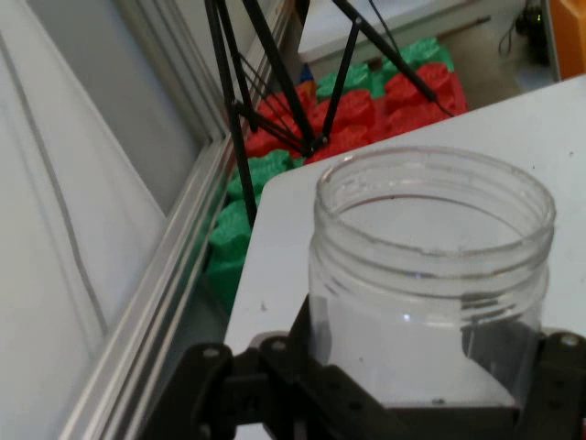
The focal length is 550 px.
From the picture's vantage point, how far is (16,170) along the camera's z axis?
649 mm

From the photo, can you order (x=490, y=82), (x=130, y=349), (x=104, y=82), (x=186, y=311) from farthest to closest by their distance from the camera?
1. (x=490, y=82)
2. (x=104, y=82)
3. (x=186, y=311)
4. (x=130, y=349)

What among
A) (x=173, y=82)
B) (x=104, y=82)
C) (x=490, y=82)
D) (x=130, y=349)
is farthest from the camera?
(x=490, y=82)

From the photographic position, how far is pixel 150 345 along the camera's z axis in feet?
2.136

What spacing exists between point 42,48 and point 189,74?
334 mm

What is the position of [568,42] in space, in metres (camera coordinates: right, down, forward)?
(0.389, -0.252, 0.790)

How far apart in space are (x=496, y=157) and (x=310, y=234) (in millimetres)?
231

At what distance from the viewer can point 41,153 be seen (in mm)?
697

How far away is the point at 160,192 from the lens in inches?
36.50

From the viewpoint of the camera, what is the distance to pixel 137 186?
0.873m

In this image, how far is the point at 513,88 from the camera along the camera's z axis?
187.6 cm

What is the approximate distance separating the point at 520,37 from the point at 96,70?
1773 millimetres

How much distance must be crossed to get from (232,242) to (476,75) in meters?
1.540

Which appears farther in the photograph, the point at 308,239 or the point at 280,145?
the point at 280,145

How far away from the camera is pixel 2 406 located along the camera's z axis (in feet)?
1.794

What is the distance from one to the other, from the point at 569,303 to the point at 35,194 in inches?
22.84

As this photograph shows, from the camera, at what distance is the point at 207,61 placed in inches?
45.88

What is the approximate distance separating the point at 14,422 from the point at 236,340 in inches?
9.23

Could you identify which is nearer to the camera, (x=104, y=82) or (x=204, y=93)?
(x=104, y=82)

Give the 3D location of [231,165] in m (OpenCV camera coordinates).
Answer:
(-0.117, -0.106, 1.055)

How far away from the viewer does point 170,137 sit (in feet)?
3.314

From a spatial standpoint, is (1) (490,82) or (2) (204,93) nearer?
(2) (204,93)

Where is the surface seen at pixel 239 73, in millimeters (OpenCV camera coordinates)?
(-97, -269, 1016)
